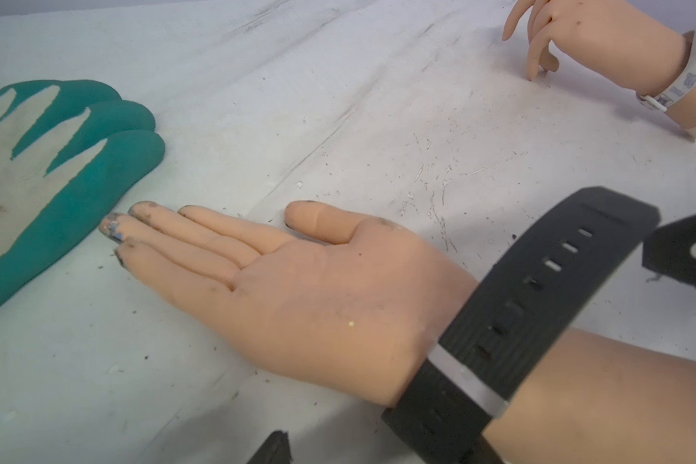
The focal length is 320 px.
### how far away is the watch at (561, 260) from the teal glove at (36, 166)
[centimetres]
23.5 centimetres.

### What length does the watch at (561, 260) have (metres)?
0.088 metres.

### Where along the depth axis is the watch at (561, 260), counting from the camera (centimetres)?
8.1 centimetres.

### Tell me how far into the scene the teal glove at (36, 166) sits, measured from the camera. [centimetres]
15.8 centimetres.

